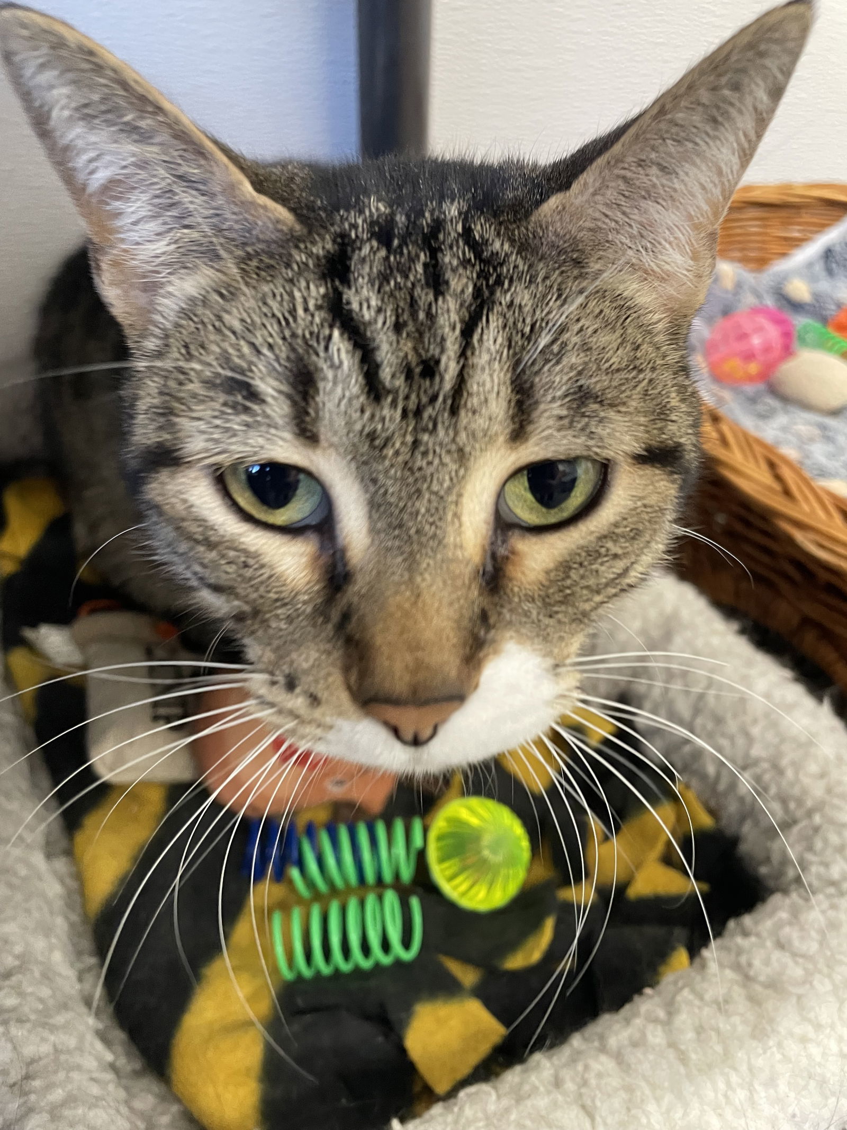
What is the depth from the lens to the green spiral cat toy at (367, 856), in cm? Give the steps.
Edge pixels: (272, 913), (531, 857)
Actual span across the view ≈ 5.7 cm
Span in the image = sqrt((531 - 272)^2 + (913 - 857)^2) = 265 px
Focal length ≈ 890 px
Depth = focal length * actual span / span in the image = 890 * 5.7 / 265 = 19.1 cm
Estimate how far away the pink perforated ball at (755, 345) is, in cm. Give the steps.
Edge pixels: (705, 344), (795, 344)
Actual span across the view ≈ 3.1 cm
Span in the image = 795 - 705 = 90 px
Depth = focal length * actual span / span in the image = 890 * 3.1 / 90 = 30.7 cm
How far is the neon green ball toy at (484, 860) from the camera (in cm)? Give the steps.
Edge pixels: (477, 796), (477, 912)
Actual span across the view ≈ 2.5 cm
Span in the image = 912 - 796 = 116 px
Depth = focal length * actual span / span in the image = 890 * 2.5 / 116 = 19.2 cm
